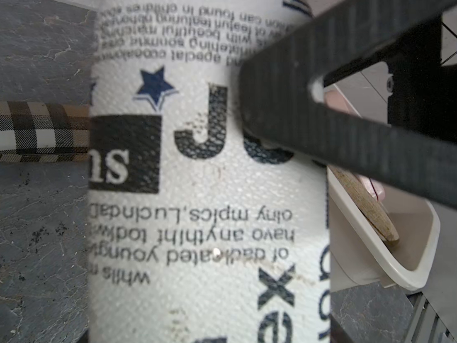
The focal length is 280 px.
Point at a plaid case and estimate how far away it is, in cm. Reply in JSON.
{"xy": [8, 132], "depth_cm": 25.5}
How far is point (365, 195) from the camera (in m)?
0.321
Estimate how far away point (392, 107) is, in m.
0.120
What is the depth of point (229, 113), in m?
0.063
